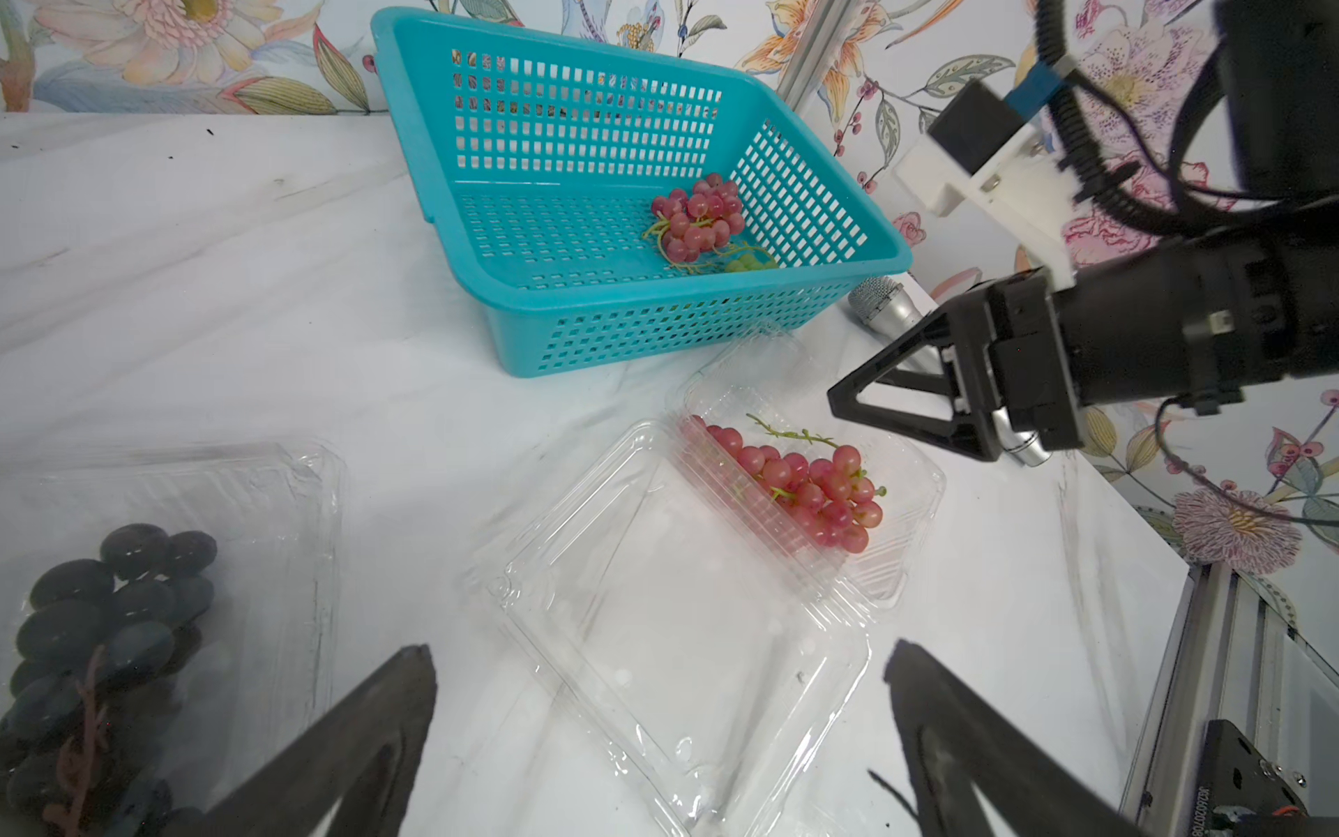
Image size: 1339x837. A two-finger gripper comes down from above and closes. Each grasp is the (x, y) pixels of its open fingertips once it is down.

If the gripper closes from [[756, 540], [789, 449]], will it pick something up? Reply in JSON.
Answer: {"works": true}

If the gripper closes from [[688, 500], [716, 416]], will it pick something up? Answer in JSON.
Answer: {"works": false, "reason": "off_balance"}

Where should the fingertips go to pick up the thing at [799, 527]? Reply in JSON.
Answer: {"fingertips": [[741, 513], [815, 453]]}

